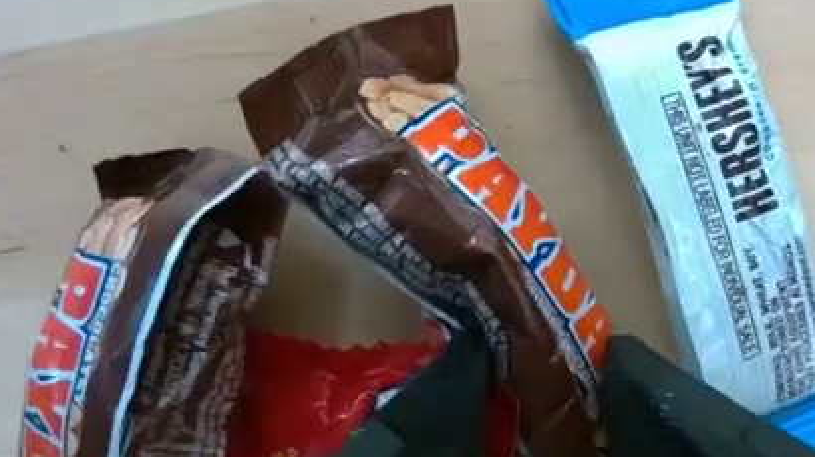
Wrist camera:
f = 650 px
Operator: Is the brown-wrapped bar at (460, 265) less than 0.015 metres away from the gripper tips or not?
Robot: No.
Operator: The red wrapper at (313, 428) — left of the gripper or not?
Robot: Yes.
